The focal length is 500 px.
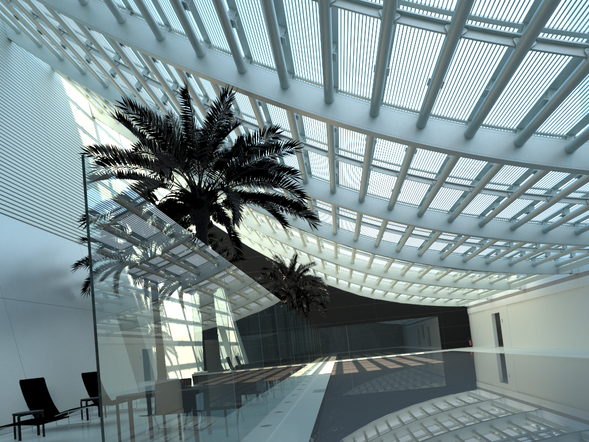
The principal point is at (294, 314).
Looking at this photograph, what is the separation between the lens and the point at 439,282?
2766cm

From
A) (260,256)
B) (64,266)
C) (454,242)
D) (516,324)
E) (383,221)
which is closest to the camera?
(64,266)

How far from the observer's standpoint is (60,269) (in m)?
15.8

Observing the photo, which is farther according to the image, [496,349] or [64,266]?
[496,349]

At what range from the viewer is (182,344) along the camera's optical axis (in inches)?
196

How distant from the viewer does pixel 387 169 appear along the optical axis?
43.0ft

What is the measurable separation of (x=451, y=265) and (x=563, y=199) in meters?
9.04

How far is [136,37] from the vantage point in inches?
417

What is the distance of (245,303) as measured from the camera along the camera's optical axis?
868 centimetres

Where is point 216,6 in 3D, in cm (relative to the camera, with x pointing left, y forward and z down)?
(129, 829, -509)

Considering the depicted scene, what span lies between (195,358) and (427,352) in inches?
1352

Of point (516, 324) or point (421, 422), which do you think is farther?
point (516, 324)

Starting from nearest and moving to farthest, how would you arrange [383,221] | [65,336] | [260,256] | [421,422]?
[421,422] → [65,336] → [383,221] → [260,256]

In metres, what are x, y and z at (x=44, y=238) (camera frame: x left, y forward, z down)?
(7.72, 15.46, -2.34)

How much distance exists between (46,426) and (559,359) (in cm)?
1583

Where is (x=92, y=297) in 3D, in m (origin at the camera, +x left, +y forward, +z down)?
(1.31, 3.27, -0.11)

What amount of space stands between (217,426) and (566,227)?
45.5ft

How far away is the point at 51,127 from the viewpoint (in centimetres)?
1869

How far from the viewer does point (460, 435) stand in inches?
245

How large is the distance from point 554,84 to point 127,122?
8.05 meters

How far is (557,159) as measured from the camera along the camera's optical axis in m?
9.66

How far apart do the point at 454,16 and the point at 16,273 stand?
12.1 m

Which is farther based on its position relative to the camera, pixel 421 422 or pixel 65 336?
pixel 65 336
